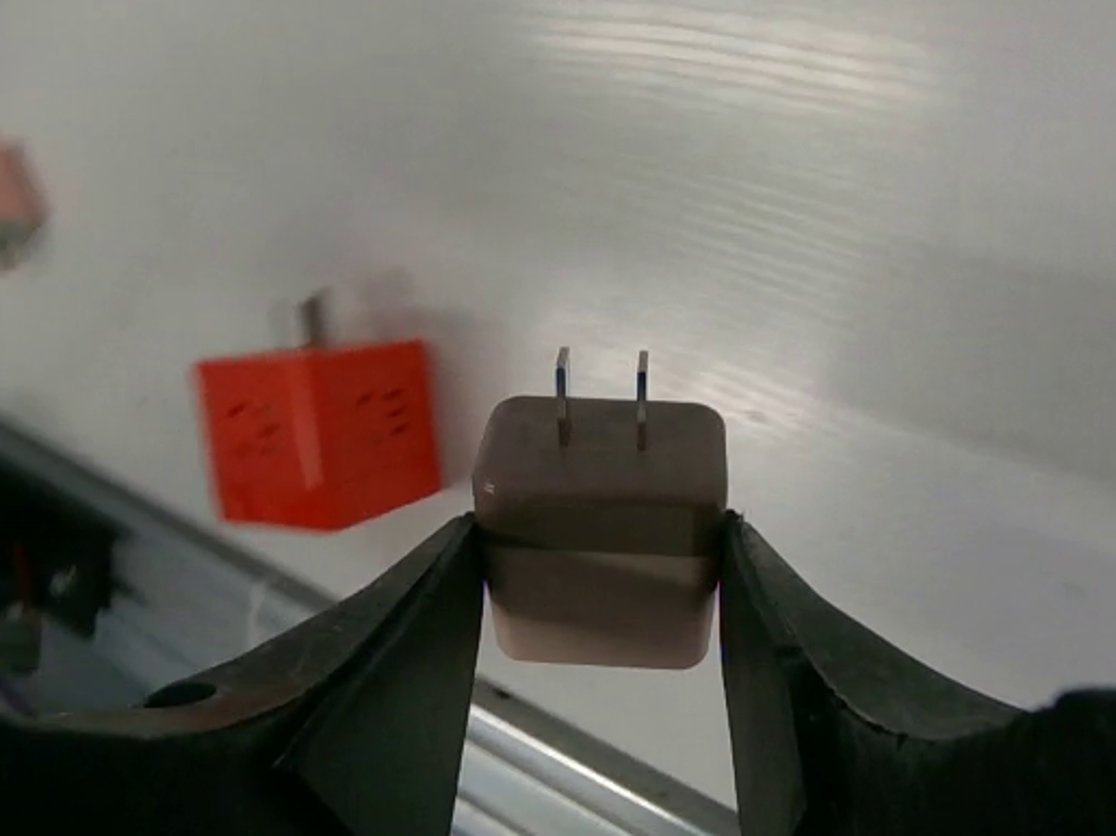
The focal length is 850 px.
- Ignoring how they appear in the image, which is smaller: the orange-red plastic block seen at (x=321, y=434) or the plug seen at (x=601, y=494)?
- the plug
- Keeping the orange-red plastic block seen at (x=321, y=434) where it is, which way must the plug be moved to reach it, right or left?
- left
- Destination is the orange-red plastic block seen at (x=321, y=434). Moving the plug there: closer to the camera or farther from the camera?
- farther
